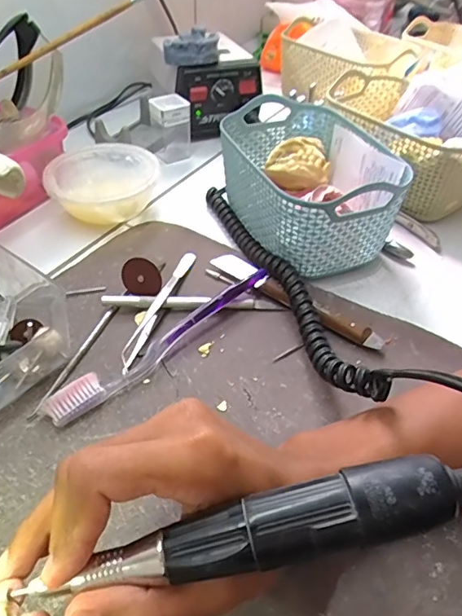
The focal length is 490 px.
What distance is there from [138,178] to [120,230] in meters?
0.050

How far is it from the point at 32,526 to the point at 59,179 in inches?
13.09

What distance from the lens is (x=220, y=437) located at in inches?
7.73

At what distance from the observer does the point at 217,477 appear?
0.186 metres

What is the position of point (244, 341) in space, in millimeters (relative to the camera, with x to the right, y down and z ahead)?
(10, 24, 363)

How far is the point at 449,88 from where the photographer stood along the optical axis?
47.7 cm

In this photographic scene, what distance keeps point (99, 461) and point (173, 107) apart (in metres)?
0.430

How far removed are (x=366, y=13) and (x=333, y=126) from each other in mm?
375

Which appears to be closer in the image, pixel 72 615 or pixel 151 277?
pixel 72 615

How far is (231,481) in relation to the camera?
19.0 cm

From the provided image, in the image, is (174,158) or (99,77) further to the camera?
(99,77)

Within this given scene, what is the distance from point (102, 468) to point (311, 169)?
353mm

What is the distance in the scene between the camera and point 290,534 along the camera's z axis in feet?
0.569

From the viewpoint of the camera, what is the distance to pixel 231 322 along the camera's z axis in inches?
14.73

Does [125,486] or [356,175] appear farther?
[356,175]

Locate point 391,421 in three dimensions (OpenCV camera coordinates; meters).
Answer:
(0.086, 0.061, 0.264)

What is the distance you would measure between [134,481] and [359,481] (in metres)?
0.081

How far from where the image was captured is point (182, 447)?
185 mm

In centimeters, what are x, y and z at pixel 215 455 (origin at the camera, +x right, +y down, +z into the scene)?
(-0.6, 5.6, 18.9)

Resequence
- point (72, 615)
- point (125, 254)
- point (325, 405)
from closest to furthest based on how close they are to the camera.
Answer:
point (72, 615)
point (325, 405)
point (125, 254)

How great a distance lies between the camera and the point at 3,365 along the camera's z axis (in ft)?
1.047

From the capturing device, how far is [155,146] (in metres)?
0.546

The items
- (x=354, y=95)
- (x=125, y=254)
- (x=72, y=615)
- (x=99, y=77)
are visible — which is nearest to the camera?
(x=72, y=615)
